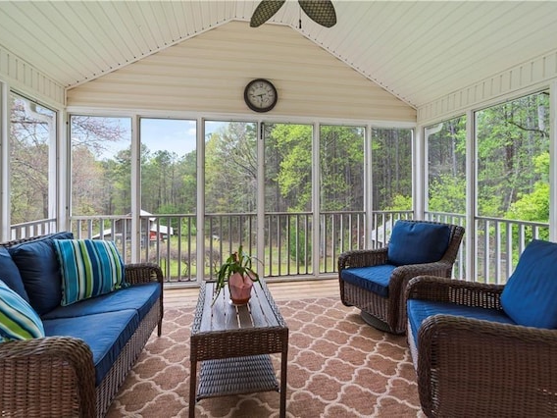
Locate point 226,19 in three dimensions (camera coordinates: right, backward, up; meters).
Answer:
(-0.69, -4.04, 2.48)

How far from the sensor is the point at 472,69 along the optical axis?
3477mm

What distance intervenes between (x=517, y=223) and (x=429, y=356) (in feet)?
8.53

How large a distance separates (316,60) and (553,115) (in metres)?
2.79

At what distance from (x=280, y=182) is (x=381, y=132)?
174cm

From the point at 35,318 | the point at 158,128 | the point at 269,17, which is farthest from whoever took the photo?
the point at 158,128

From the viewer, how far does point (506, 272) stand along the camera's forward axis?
3.54 metres

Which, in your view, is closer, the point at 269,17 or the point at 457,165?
the point at 269,17

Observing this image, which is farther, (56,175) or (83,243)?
(56,175)

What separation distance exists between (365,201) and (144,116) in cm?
330

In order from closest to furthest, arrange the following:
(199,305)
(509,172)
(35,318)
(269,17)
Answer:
1. (35,318)
2. (199,305)
3. (269,17)
4. (509,172)

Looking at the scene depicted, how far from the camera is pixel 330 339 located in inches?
104

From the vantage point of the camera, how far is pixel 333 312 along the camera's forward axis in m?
3.25

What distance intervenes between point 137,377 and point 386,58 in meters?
4.30

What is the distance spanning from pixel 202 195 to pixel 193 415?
2.89m

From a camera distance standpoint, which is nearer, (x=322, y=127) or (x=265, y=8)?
(x=265, y=8)

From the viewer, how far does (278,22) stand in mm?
4180

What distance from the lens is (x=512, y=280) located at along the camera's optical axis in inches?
80.6

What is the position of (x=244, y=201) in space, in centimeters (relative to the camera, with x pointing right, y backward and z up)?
(-48, -435, 10)

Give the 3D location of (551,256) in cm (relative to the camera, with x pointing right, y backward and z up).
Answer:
(159, -182, -28)

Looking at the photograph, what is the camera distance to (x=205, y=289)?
2.36 metres

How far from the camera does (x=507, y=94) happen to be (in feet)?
10.6

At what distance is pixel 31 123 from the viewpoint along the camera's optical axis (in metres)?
3.34
